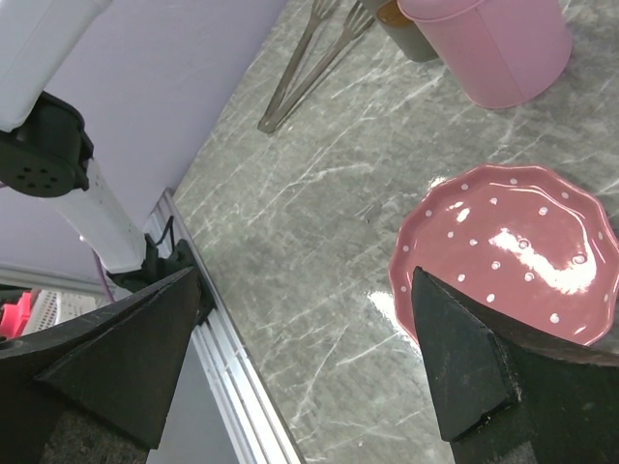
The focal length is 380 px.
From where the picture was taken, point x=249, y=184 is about 0.673 m away.
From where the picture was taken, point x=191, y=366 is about 0.623 m away.
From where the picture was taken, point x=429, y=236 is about 0.397 m away.
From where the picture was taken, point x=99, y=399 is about 0.083 m away.
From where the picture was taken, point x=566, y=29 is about 0.347 m away.
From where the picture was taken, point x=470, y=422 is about 0.090 m away.
